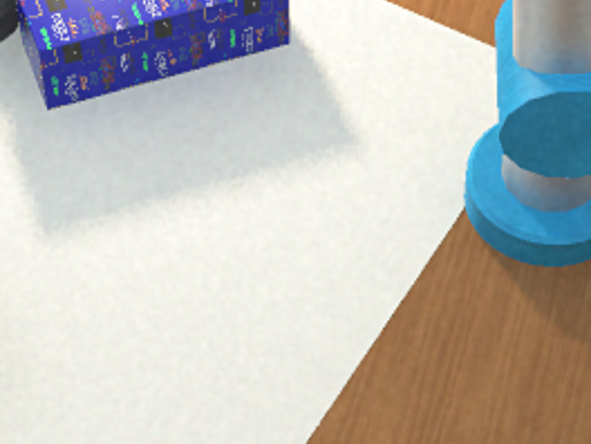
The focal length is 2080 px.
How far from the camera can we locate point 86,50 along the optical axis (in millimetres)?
1554

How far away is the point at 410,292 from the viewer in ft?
4.898

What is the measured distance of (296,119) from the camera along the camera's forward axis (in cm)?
158.7

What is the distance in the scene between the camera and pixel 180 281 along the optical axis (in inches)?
59.00

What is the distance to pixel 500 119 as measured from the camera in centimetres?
139.8

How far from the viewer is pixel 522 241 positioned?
1.483m

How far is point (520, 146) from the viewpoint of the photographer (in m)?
1.407
